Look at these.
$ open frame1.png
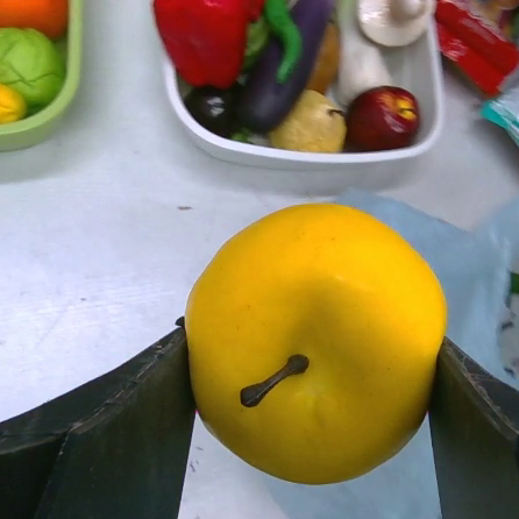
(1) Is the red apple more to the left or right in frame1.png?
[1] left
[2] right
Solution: [2] right
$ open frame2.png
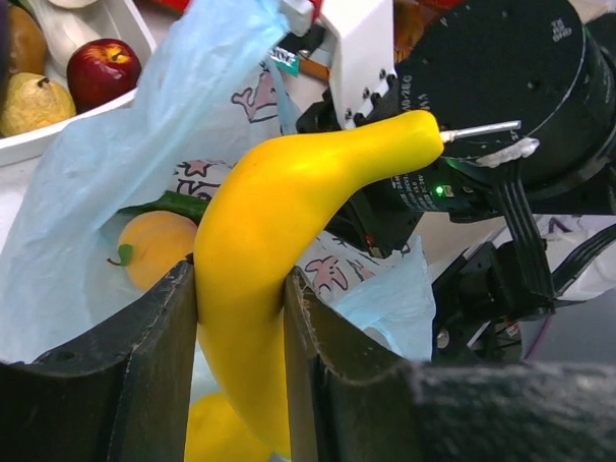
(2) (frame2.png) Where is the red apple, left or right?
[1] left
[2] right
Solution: [1] left
